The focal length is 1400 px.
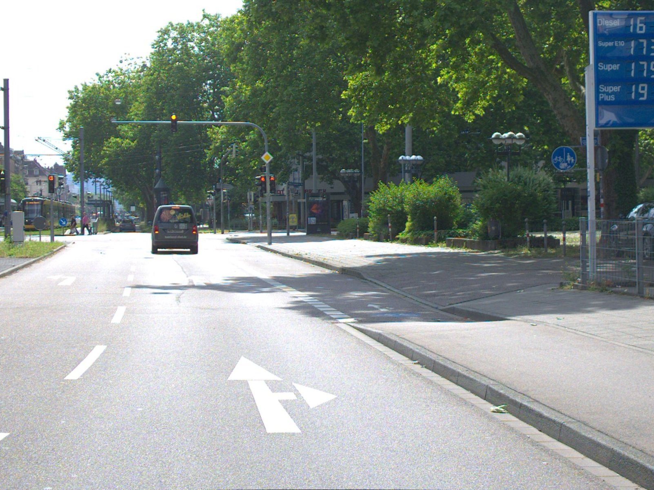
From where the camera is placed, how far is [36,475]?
314 inches

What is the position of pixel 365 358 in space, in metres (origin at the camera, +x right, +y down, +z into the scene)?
(0.39, 1.16, 14.35)

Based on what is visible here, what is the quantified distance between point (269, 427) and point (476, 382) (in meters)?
2.71

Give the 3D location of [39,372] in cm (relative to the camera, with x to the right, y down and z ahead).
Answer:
(-265, 116, 1288)

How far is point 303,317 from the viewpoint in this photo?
19531 mm

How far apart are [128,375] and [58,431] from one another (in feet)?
10.7

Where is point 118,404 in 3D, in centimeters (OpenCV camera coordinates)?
(-160, 122, 1076)

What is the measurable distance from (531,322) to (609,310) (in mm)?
1420

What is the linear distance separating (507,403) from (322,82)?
65.3 meters

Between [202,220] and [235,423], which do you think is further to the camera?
[202,220]

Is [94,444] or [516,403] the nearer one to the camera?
[94,444]

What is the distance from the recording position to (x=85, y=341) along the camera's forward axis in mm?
15767

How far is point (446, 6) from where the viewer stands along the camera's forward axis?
3868cm

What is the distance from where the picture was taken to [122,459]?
337 inches

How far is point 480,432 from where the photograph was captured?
31.4 feet

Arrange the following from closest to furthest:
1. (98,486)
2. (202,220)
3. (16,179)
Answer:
(98,486) → (202,220) → (16,179)

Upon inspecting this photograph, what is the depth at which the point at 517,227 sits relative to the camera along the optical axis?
140ft

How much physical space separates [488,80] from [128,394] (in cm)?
4026

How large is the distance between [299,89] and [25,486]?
2713 inches

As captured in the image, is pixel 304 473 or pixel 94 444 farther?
pixel 94 444

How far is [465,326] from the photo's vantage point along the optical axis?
16893 millimetres

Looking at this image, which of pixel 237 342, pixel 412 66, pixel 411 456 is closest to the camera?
pixel 411 456

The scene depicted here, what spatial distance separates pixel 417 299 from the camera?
23700 millimetres
